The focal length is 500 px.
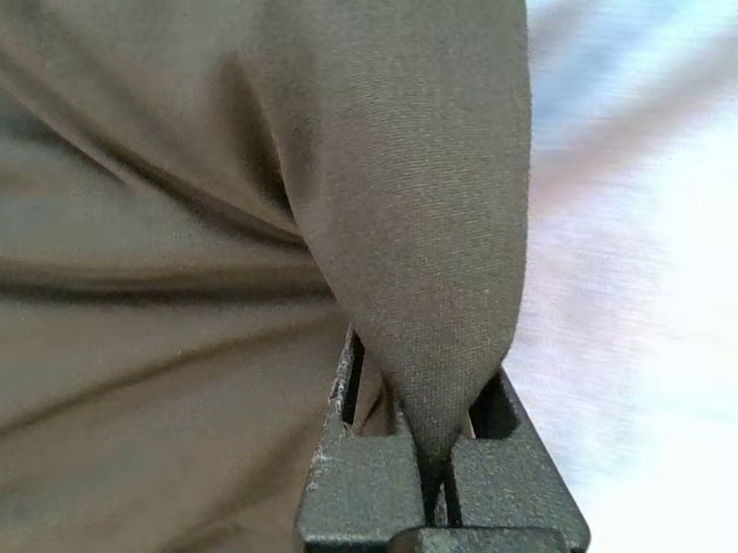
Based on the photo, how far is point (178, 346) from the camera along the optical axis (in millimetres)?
156

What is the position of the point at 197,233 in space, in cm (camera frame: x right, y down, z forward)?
(-5.1, -1.2, 14.6)

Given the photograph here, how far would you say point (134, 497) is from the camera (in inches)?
6.74

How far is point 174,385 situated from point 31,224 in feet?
0.22

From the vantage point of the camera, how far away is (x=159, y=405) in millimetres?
165

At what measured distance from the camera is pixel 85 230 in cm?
15.0

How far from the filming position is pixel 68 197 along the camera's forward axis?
0.498ft

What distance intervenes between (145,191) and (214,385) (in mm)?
64

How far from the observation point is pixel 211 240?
14.6 cm

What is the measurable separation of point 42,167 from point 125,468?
10.3cm

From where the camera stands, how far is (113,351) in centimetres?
16.0

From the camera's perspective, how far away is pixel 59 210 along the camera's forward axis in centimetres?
15.2

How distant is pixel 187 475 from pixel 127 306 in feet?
0.20

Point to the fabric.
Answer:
(412, 230)

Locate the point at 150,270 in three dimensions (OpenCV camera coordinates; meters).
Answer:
(-0.066, -0.002, 0.149)
